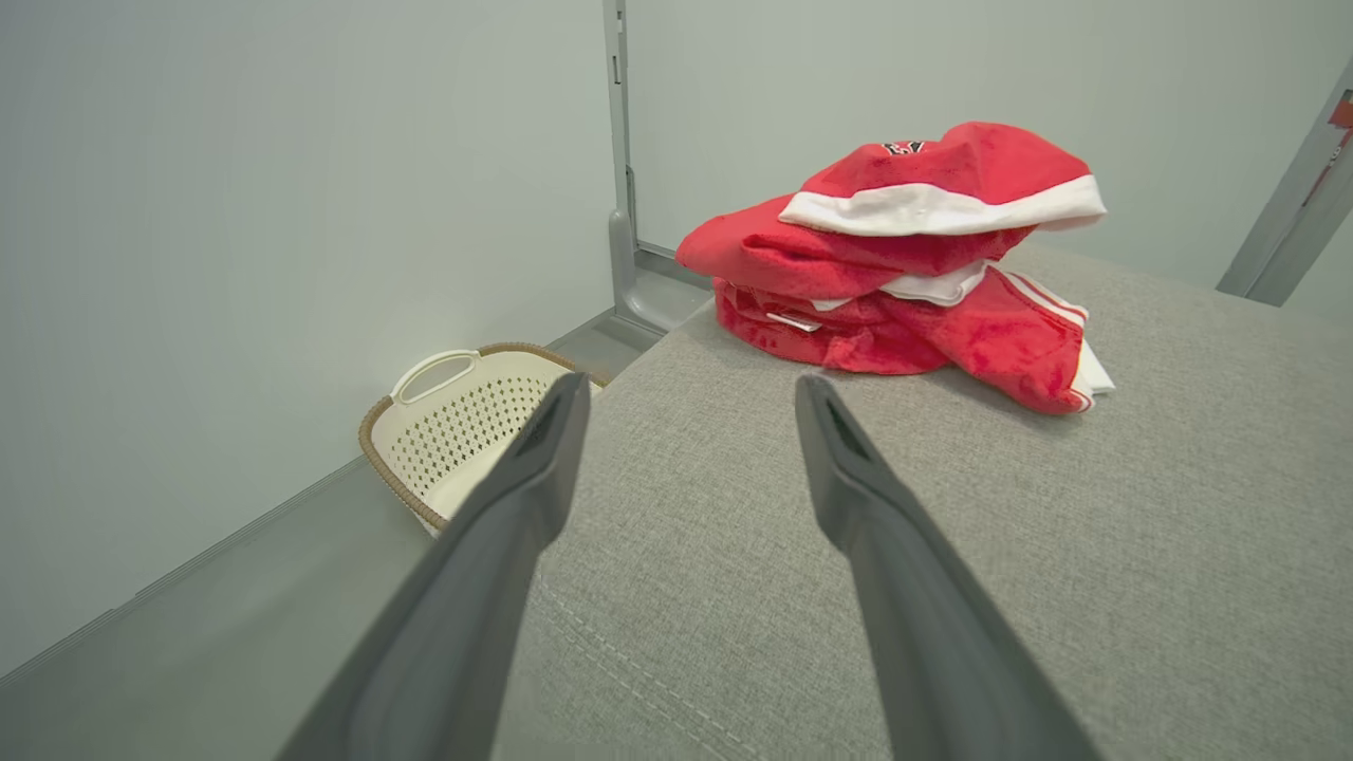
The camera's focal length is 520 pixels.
- To get to the basket at (434, 437), must the fabric at (984, 181) move right or left in the picture?
- left
- From the camera's viewpoint, does the basket at (434, 437) sit closer or farther than the fabric at (984, 181)?
- farther
- The basket at (434, 437) remains still. In the picture, must the fabric at (984, 181) travel down or up to get to it?
- down
